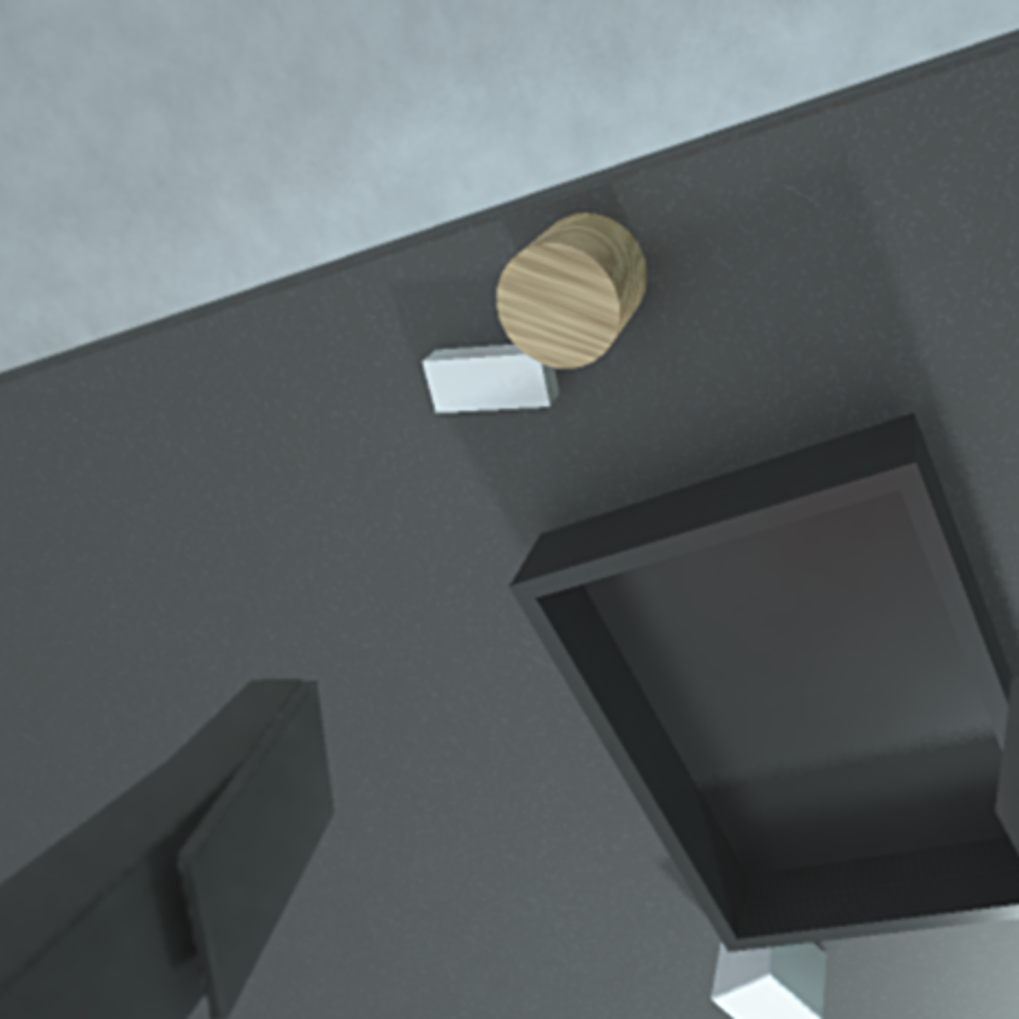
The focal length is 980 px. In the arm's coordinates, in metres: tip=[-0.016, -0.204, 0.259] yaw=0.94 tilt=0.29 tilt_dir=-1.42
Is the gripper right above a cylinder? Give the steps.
Cylinder: at (572, 290)
Spot straight below the gripper: (806, 255)
Offset right in the image ≈ -0.069 m
Offset up in the image ≈ -0.004 m
Image right, in the arm's axes = (cos(yaw), sin(yaw)) = (cos(0.94), sin(0.94)) = (0.590, 0.808)
Image up, in the arm's axes = (-sin(yaw), cos(yaw)) = (-0.808, 0.590)
Move = offset right * image right + offset up * image up = -0.069 * (0.590, 0.808) + (-0.004) * (-0.808, 0.590) = (-0.037, -0.058) m
Target = tip + move = (-0.016, -0.204) + (-0.037, -0.058) = (-0.053, -0.262) m
Length of the move = sqrt((-0.037)^2 + (-0.058)^2) = 0.069 m
Lined up (within 0.02 m)? 0.069 >= 0.02, so no
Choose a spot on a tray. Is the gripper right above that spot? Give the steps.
Tray: at (798, 690)
Spot straight below the gripper: (806, 255)
Offset right in the image ≈ 0.010 m
Offset up in the image ≈ -0.180 m
Image right, in the arm's axes = (cos(yaw), sin(yaw)) = (cos(0.94), sin(0.94)) = (0.590, 0.808)
Image up, in the arm's axes = (-sin(yaw), cos(yaw)) = (-0.808, 0.590)
Move = offset right * image right + offset up * image up = 0.010 * (0.590, 0.808) + (-0.180) * (-0.808, 0.590) = (0.151, -0.098) m
Target = tip + move = (-0.016, -0.204) + (0.151, -0.098) = (0.135, -0.302) m
Length of the move = sqrt(0.151^2 + (-0.098)^2) = 0.180 m
Lined up (within 0.02 m)? 0.180 >= 0.02, so no
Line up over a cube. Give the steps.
Cube: at (771, 987)
Spot straight below the gripper: (806, 255)
Offset right in the image ≈ 0.011 m (measured in the arm's xy plane; from this camera angle, the point appears left of the landing spot)
Offset up in the image ≈ -0.329 m
Image right, in the arm's axes = (cos(yaw), sin(yaw)) = (cos(0.94), sin(0.94)) = (0.590, 0.808)
Image up, in the arm's axes = (-sin(yaw), cos(yaw)) = (-0.808, 0.590)
Move = offset right * image right + offset up * image up = 0.011 * (0.590, 0.808) + (-0.329) * (-0.808, 0.590) = (0.272, -0.185) m
Target = tip + move = (-0.016, -0.204) + (0.272, -0.185) = (0.256, -0.389) m
Length of the move = sqrt(0.272^2 + (-0.185)^2) = 0.329 m
Lined up before moving (within 0.02 m)? 0.329 >= 0.02, so no
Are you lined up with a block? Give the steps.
Block: at (488, 378)
Spot straight below the gripper: (806, 255)
Offset right in the image ≈ -0.110 m
Offset up in the image ≈ -0.047 m
Image right, in the arm's axes = (cos(yaw), sin(yaw)) = (cos(0.94), sin(0.94)) = (0.590, 0.808)
Image up, in the arm's axes = (-sin(yaw), cos(yaw)) = (-0.808, 0.590)
Move = offset right * image right + offset up * image up = -0.110 * (0.590, 0.808) + (-0.047) * (-0.808, 0.590) = (-0.027, -0.117) m
Target = tip + move = (-0.016, -0.204) + (-0.027, -0.117) = (-0.043, -0.321) m
Length of the move = sqrt((-0.027)^2 + (-0.117)^2) = 0.120 m
Lined up (within 0.02 m)? 0.120 >= 0.02, so no
